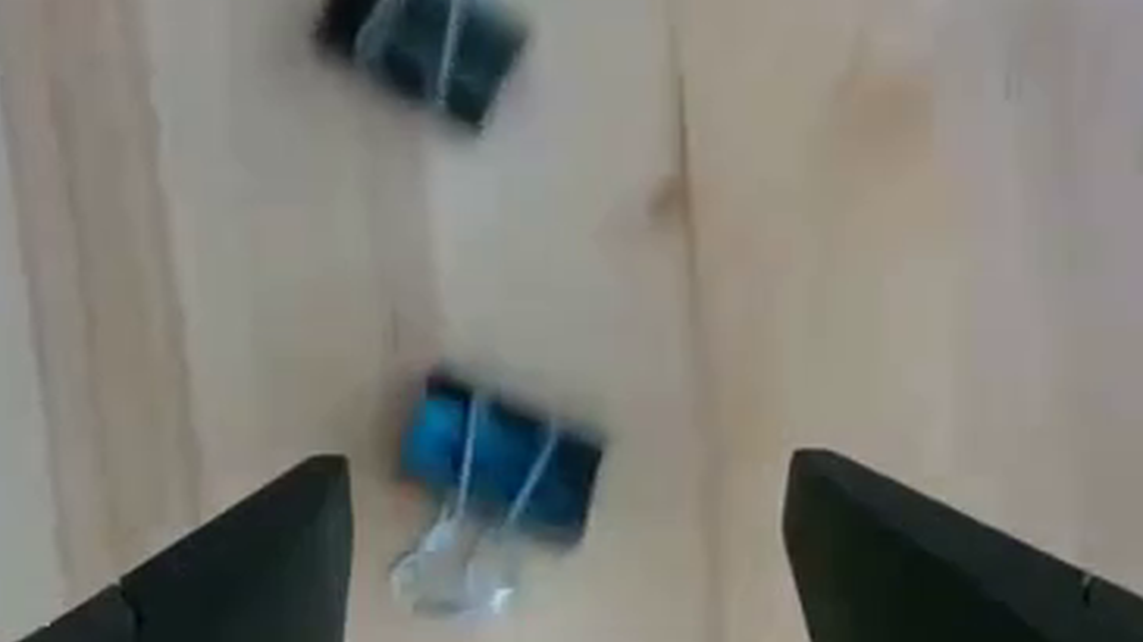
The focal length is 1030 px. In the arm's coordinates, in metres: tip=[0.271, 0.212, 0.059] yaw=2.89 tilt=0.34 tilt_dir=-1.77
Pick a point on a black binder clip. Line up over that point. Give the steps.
Black binder clip: at (505, 461)
Going straight down, the gripper lands at: (567, 445)
Offset right in the picture ≈ -0.011 m
Offset up in the picture ≈ -0.003 m
Picture right, in the arm's axes = (cos(yaw), sin(yaw)) = (cos(2.89), sin(2.89)) = (-0.969, 0.249)
Picture up, in the arm's axes = (-sin(yaw), cos(yaw)) = (-0.249, -0.969)
Move = offset right × picture right + offset up × picture up = -0.011 × (-0.969, 0.249) + (-0.003) × (-0.249, -0.969) = (0.011, 0.000) m
Goal = tip + move = (0.271, 0.212) + (0.011, 0.000) = (0.282, 0.212) m
Length of the move = √(0.011² + 0.000²) = 0.011 m
Lined up already (within 0.02 m)? 0.011 < 0.02, so yes
